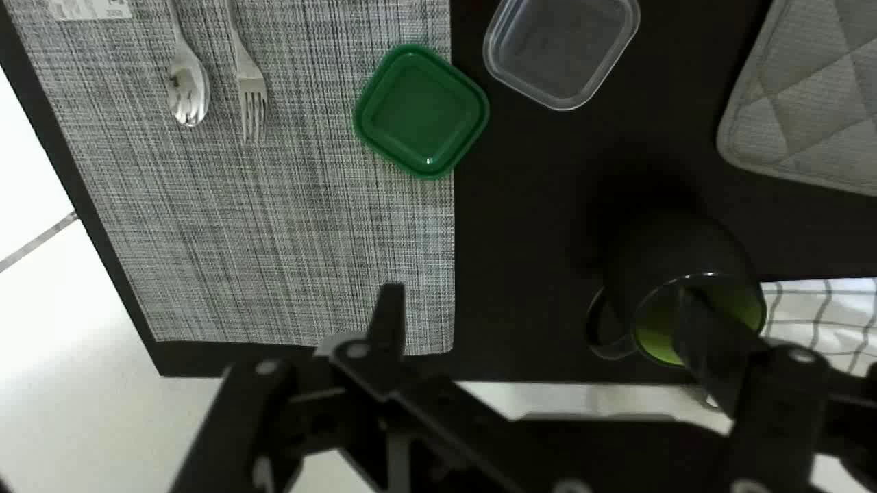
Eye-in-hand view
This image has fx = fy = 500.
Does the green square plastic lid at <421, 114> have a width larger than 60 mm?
Yes.
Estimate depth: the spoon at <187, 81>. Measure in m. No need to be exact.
0.39
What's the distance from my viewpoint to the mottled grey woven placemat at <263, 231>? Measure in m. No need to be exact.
0.47
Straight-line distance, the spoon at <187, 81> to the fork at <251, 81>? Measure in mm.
48
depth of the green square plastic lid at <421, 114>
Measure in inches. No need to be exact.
15
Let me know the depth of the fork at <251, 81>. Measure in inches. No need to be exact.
15
